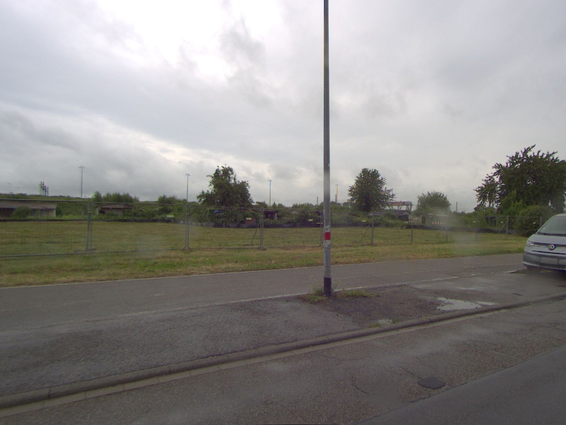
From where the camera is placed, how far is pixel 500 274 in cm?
978

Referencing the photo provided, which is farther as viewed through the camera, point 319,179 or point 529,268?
point 529,268

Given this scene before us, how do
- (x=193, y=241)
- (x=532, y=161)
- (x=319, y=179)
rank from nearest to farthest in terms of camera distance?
(x=319, y=179)
(x=193, y=241)
(x=532, y=161)

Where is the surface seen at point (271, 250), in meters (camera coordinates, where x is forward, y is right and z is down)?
(14.75, -0.49, 1.56)

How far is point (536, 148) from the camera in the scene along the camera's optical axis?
170 ft

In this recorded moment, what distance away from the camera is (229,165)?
50.3 metres

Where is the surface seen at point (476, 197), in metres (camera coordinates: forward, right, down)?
(57.14, 32.52, -2.35)

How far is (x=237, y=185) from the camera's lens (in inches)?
1888

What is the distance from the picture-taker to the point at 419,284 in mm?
8137

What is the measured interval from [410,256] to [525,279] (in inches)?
168

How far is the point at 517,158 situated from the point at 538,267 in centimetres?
4922

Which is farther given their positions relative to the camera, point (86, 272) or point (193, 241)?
point (193, 241)

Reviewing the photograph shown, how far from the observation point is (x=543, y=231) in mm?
9884

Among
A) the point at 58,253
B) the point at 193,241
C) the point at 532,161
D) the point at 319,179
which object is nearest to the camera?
the point at 319,179

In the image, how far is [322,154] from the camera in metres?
7.02

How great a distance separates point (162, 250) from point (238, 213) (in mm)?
31417

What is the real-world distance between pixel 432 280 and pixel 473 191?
5521 cm

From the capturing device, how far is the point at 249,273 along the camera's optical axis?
359 inches

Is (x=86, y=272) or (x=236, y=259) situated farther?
(x=236, y=259)

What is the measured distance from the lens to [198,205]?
56.9 meters

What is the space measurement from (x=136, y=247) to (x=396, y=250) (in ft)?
35.9

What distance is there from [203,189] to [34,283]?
43698mm

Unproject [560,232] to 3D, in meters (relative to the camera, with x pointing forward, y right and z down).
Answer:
(9.54, 7.88, 0.54)
